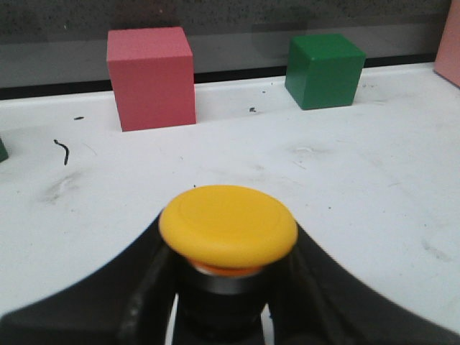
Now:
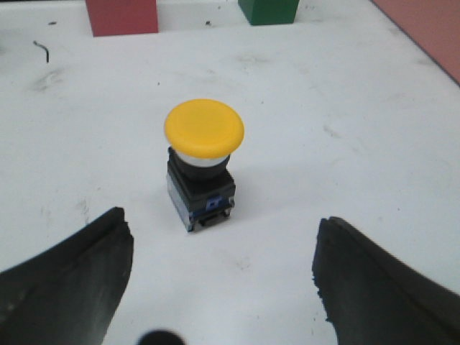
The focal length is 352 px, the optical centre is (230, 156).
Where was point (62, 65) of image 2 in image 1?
[81, 168]
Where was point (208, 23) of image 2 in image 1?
[252, 109]
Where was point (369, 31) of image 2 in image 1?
[447, 110]
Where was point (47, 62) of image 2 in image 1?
[65, 164]
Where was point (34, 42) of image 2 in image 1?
[54, 140]
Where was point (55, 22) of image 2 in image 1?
[82, 117]
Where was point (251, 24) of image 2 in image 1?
[303, 109]
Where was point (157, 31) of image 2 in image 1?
[194, 122]
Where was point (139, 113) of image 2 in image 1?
hidden
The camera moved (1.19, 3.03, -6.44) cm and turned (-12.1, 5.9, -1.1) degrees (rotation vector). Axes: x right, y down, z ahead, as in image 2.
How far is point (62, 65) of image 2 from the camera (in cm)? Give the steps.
Same point in image 1: (81, 168)
Lens distortion: small
Without the rotation = (81, 168) rotated by (12.1, -5.9, 1.1) degrees = (34, 88)
Parallax in x = 34 − 62 = -28 px
Pixels from centre = 34 − 230 = -196 px
Depth = (focal length × move right − pixels from centre × move ahead) ÷ parallax = (352 × 1.19 − (-196) × (-6.44)) ÷ (-28) = (418.88 − 1262.24) ÷ (-28) = -843.36 ÷ (-28) = 30.1 cm
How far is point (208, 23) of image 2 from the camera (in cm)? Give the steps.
Same point in image 1: (252, 109)
Lens distortion: small
Without the rotation = (252, 109) rotated by (12.1, -5.9, 1.1) degrees = (217, 30)
Parallax in x = 217 − 208 = 9 px, too small to triangulate
Depth ≈ 36.0 cm
